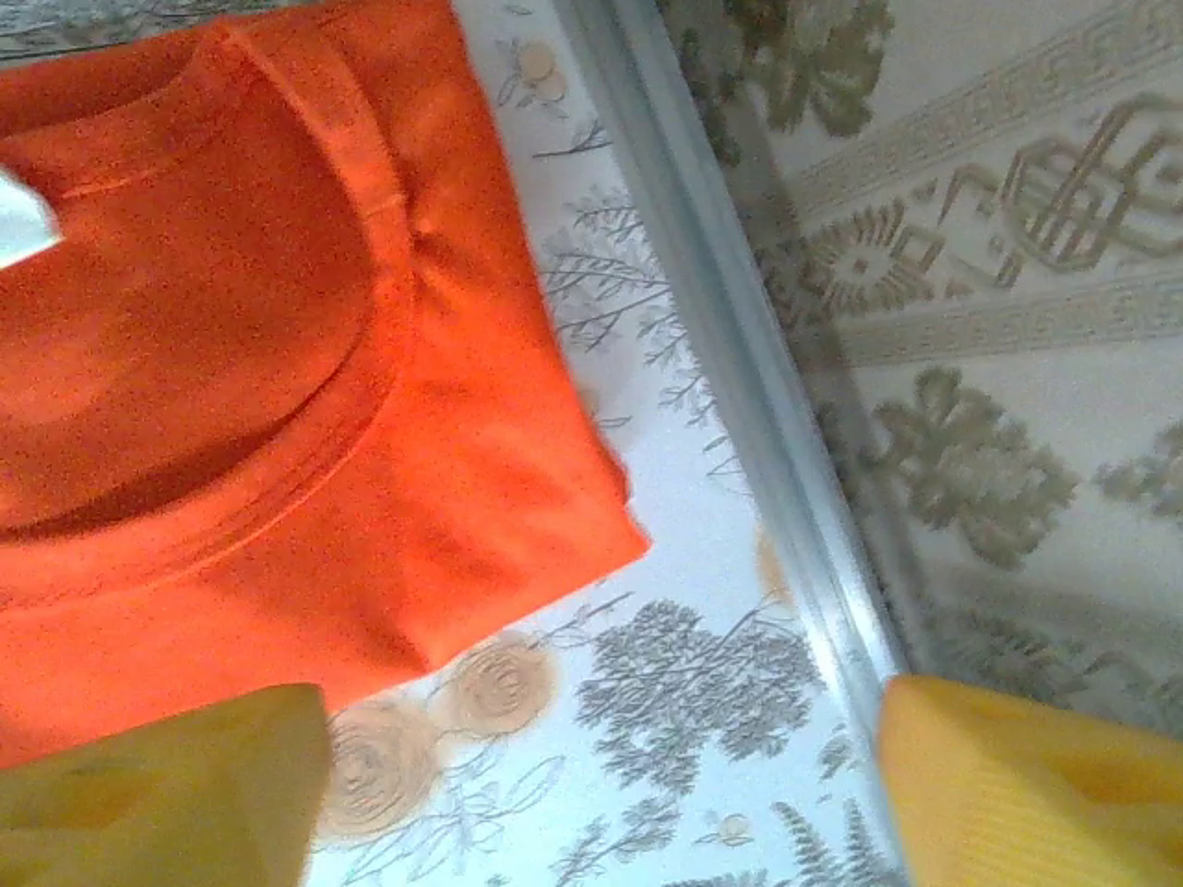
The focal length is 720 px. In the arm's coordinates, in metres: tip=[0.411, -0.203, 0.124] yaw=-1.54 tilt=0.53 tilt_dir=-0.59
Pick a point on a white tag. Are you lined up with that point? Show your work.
White tag: pixel (19, 213)
Spot straight below the gripper: (491, 595)
Offset right in the picture ~ -0.084 m
Offset up in the picture ~ 0.078 m
Picture right, in the arm's axes = (cos(yaw), sin(yaw)) = (cos(-1.54), sin(-1.54)) = (0.031, -1.000)
Picture up, in the arm's axes = (-sin(yaw), cos(yaw)) = (1.000, 0.031)
Move = offset right * picture right + offset up * picture up = -0.084 * (0.031, -1.000) + 0.078 * (1.000, 0.031) = (0.075, 0.086) m
Target = tip + move = (0.411, -0.203) + (0.075, 0.086) = (0.486, -0.117) m
Distance to move = sqrt(0.075**2 + 0.086**2) = 0.114 m
Lined up (within 0.02 m)? 0.114 >= 0.02, so no
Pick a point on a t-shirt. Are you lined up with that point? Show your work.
T-shirt: pixel (239, 370)
Spot straight below the gripper: (491, 595)
Offset right in the picture ~ -0.051 m
Offset up in the picture ~ 0.052 m
Picture right, in the arm's axes = (cos(yaw), sin(yaw)) = (cos(-1.54), sin(-1.54)) = (0.031, -1.000)
Picture up, in the arm's axes = (-sin(yaw), cos(yaw)) = (1.000, 0.031)
Move = offset right * picture right + offset up * picture up = -0.051 * (0.031, -1.000) + 0.052 * (1.000, 0.031) = (0.050, 0.053) m
Target = tip + move = (0.411, -0.203) + (0.050, 0.053) = (0.461, -0.150) m
Distance to move = sqrt(0.050**2 + 0.053**2) = 0.073 m
Lined up (within 0.02 m)? 0.073 >= 0.02, so no
